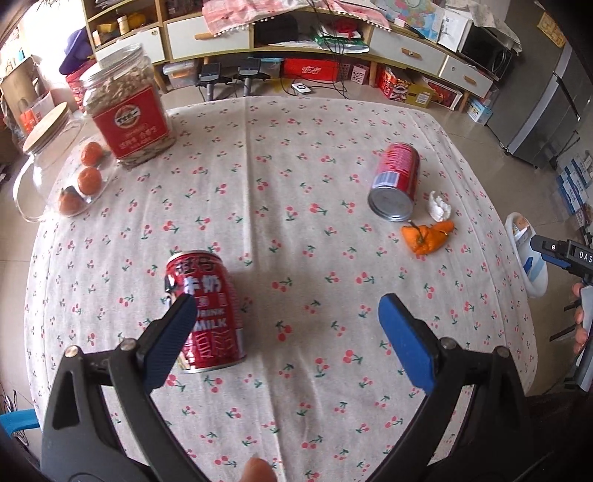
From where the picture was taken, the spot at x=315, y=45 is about 771 mm away.
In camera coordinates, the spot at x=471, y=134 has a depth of 973 mm.
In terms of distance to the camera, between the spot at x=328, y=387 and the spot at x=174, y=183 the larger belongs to the spot at x=174, y=183.
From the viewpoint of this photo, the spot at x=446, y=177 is 280 mm away.
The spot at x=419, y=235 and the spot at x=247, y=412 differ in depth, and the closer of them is the spot at x=247, y=412.
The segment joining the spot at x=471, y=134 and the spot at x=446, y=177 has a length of 1266 mm.
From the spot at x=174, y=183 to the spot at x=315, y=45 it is 995 mm.
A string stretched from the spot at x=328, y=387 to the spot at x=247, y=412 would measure 72 mm.
